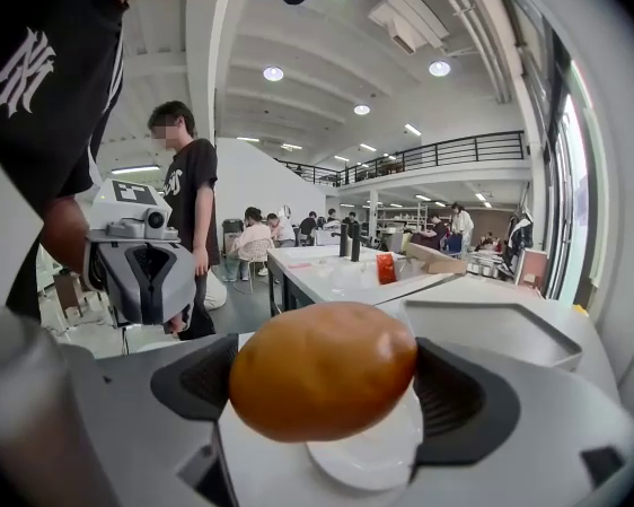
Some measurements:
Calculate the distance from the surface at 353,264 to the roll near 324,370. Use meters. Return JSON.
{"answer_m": 0.75}
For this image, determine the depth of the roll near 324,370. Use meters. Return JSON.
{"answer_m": 0.07}
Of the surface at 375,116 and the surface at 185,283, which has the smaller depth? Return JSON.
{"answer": "surface at 185,283"}
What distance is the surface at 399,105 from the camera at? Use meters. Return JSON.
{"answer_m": 4.38}
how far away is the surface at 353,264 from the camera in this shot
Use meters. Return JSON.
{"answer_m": 0.80}
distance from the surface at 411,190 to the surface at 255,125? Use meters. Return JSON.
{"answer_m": 6.60}
